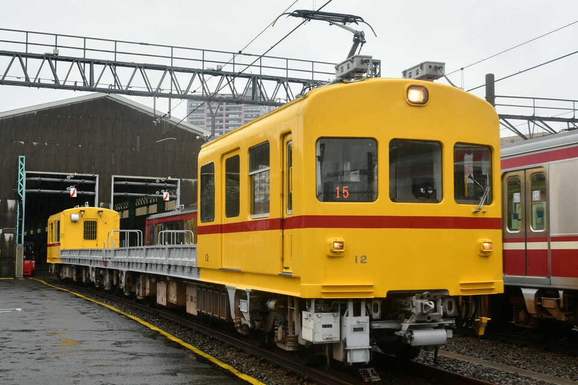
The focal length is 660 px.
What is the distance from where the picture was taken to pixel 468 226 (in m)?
7.73

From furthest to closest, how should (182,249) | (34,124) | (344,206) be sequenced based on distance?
(34,124) > (182,249) > (344,206)

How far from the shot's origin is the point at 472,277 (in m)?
7.70

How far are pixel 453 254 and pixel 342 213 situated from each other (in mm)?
1454

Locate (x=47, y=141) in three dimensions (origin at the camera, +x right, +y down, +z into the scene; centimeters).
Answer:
(-1444, -308, 3934)

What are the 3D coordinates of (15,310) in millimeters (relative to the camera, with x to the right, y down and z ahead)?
(-6930, 2988, 16672)

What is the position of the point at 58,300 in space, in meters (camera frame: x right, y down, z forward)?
(-6.95, 3.26, 19.83)

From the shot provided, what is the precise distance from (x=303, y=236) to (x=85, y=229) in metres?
25.4

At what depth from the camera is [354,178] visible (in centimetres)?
735

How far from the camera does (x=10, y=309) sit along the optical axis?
16.8m

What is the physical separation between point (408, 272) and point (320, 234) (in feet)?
3.73

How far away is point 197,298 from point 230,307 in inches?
112

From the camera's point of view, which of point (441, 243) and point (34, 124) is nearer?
point (441, 243)

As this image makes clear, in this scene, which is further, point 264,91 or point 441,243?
point 264,91

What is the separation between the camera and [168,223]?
1172 inches

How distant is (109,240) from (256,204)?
2327 cm

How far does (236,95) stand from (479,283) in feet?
63.1

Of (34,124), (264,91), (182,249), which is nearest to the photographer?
(182,249)

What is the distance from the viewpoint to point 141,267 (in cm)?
1642

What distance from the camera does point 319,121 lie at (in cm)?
725

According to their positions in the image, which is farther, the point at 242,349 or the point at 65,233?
the point at 65,233

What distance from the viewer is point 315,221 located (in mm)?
7098

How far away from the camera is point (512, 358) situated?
9930 mm
